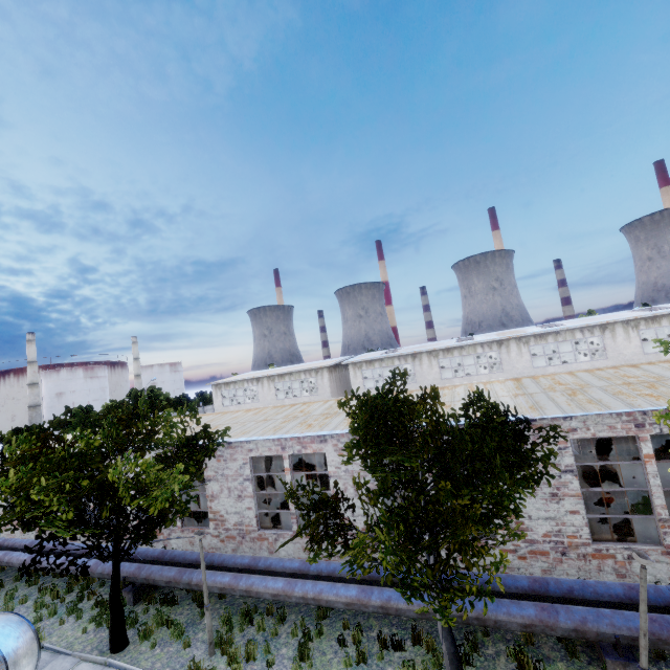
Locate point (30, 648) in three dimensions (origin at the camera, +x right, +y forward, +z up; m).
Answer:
(-8.28, 9.12, -8.53)

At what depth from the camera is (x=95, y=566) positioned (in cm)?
1320

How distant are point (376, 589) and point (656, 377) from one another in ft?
40.2

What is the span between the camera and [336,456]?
13.1m

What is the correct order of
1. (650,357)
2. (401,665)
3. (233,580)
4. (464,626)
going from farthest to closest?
(650,357)
(233,580)
(464,626)
(401,665)

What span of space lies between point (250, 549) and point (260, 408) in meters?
8.17

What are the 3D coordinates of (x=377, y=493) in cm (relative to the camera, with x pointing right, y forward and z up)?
(68, 541, -256)

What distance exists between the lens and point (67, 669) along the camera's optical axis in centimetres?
972

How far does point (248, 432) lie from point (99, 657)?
8.12 m

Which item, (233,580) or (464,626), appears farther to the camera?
(233,580)

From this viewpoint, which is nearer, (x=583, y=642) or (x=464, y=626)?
(x=583, y=642)

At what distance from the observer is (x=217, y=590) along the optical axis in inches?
431

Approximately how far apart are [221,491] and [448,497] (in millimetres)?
12573

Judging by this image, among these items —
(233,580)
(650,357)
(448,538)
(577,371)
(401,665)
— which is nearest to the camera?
(448,538)

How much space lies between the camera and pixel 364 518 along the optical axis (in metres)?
12.6

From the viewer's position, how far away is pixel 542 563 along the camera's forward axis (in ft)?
34.4

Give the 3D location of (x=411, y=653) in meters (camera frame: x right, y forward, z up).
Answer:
(1.97, 8.59, -8.17)

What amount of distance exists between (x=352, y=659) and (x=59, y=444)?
401 inches

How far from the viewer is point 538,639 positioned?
846 cm

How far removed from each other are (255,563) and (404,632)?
5282 millimetres

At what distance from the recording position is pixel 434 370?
109 feet

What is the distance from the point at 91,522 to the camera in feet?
30.9

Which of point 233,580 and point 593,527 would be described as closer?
point 233,580
